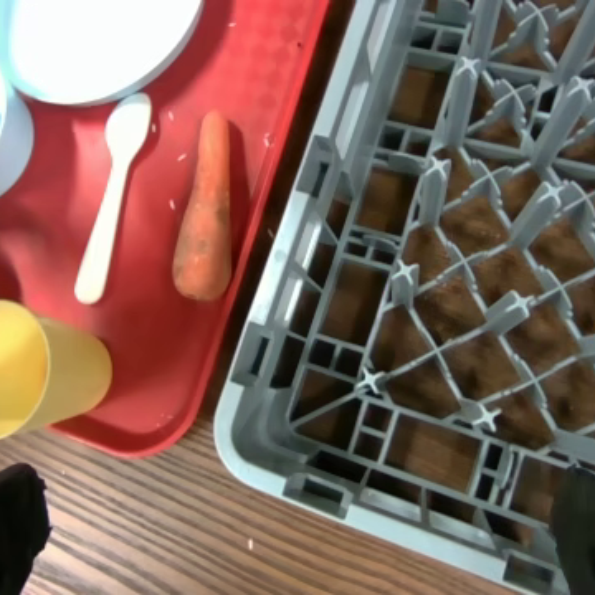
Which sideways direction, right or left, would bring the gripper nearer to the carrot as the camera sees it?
left
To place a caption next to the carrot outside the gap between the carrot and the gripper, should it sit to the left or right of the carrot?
left
